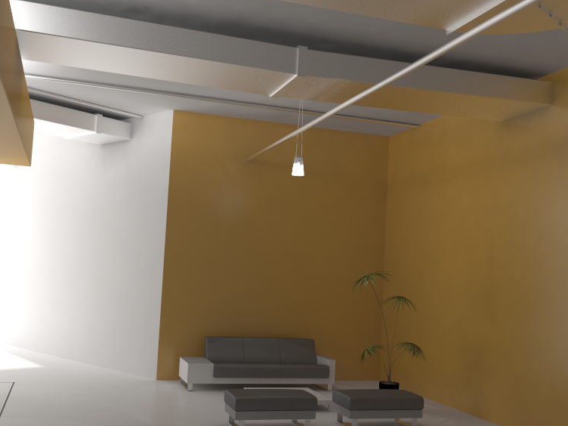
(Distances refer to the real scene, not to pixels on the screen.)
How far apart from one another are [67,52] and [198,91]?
3159 mm

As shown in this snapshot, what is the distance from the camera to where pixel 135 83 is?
386 inches

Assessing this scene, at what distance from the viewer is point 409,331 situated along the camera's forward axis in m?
11.3

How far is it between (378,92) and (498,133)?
7.69 feet

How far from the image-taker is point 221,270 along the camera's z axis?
11.4 meters

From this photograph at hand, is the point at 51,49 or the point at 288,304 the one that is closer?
the point at 51,49

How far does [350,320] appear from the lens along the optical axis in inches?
474

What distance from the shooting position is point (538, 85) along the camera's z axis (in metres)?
8.32

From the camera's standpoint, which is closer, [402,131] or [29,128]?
[29,128]

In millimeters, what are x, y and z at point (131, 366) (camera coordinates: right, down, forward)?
(-2602, 2628, 11358)

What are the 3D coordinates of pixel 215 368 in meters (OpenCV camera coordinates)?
(-1.04, 2.37, 10.13)

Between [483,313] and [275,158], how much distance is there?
14.7ft

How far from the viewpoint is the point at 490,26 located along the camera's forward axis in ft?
16.6

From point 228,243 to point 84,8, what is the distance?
17.3 ft

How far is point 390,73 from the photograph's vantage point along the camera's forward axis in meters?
7.69

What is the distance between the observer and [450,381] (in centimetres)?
997

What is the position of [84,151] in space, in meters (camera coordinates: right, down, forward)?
(-3.89, -1.20, 13.04)

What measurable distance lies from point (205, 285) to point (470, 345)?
173 inches

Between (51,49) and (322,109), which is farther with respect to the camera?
(322,109)

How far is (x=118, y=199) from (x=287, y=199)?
309cm

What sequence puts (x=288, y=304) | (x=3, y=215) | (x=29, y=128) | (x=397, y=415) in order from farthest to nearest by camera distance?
(x=3, y=215), (x=288, y=304), (x=29, y=128), (x=397, y=415)

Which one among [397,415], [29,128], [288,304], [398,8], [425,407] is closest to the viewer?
[398,8]

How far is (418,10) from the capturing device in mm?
5690
